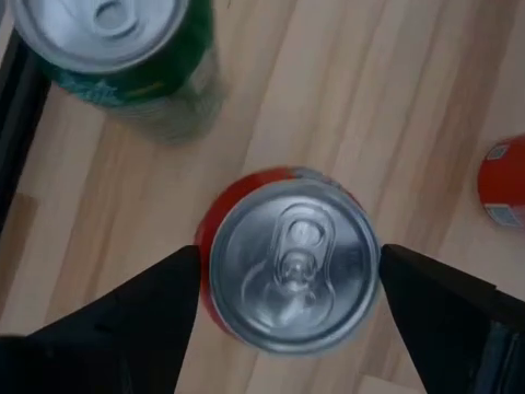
State whether the green can at pixel x=121, y=44 appears left or right of the gripper.
Answer:
Left
Give the horizontal offset in the image from the fingertips to the red can at pixel x=292, y=327.
Answer:
0.1 centimetres right
Robot self-check: advance 3 centimetres in gripper direction; still short of the green can at pixel x=121, y=44?
Answer:
No
What distance is the red can at pixel x=292, y=327 from the camera at?
Answer:
10.4 centimetres
